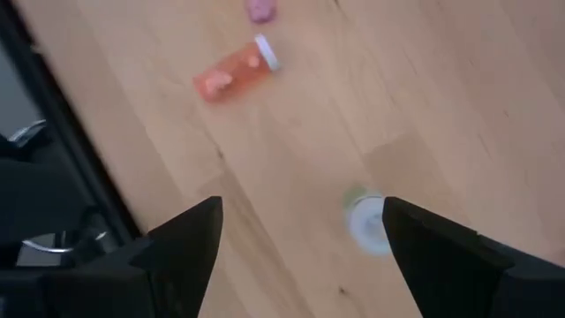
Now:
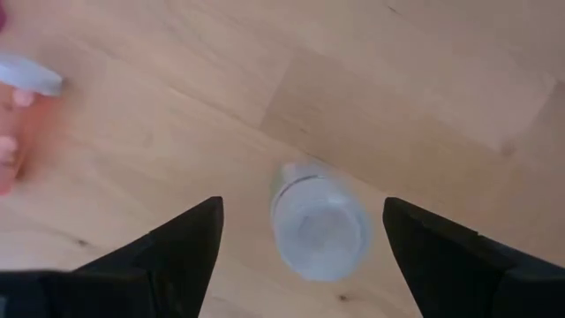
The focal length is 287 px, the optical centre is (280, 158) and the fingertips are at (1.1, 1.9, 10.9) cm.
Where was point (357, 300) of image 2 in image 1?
[349, 296]
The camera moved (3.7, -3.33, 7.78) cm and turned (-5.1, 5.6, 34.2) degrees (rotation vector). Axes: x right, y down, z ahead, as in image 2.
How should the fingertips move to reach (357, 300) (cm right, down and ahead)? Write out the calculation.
Same point in image 1: (349, 296)
Lens distortion: small
Without the rotation = (349, 296) rotated by (5.1, -5.6, -34.2) degrees = (374, 213)
Parallax in y = 213 - 300 = -87 px
Pixels from centre = 213 - 158 = 55 px
Depth = (focal length * move down - pixels from centre * move ahead) / parallax = (287 * (-3.33) - 55 * 7.78) / (-87) = (-955.71 - 427.9) / (-87) = -1383.61 / (-87) = 15.9 cm
Right of the camera = (x - centre x) * depth / focal length = (357 - 280) * 15.9 / 287 = 4.3 cm
Down from the camera = (y - centre y) * depth / focal length = (300 - 158) * 15.9 / 287 = 7.9 cm
Offset = (right, down, depth) - fingertips = (4.3, 7.9, 15.9) - (1.1, 1.9, 10.9) = (3.2, 6.0, 5.0) cm
Between the fingers? no
